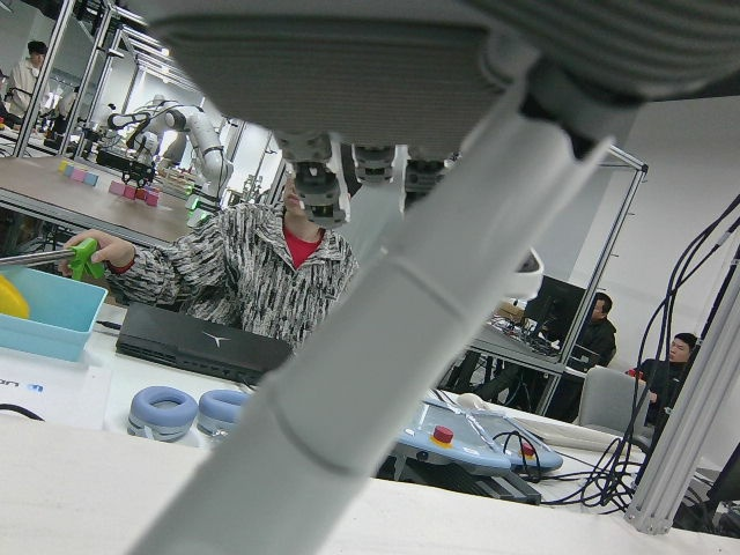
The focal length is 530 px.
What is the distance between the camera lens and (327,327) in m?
0.080

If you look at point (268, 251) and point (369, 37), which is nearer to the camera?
point (369, 37)

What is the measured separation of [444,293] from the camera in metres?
0.075

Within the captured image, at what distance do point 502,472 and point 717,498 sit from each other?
483 millimetres

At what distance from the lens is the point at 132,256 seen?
119.7cm

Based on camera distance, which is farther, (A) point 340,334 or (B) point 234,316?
(B) point 234,316

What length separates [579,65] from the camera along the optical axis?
0.225ft

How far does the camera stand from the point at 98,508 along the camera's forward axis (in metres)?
0.416

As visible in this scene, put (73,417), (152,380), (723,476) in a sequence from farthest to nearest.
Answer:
1. (723,476)
2. (152,380)
3. (73,417)

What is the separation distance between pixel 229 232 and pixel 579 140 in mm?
1444

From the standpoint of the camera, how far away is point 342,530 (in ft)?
1.672

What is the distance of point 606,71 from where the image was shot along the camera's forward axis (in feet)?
0.225

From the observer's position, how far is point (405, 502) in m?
0.607

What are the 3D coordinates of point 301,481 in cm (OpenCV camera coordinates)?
(-1.0, 2.9, 7.5)

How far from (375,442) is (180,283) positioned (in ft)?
4.501

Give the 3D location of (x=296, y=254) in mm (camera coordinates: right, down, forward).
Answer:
(-208, -56, 1476)

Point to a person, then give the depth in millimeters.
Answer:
(244, 271), 1428 millimeters
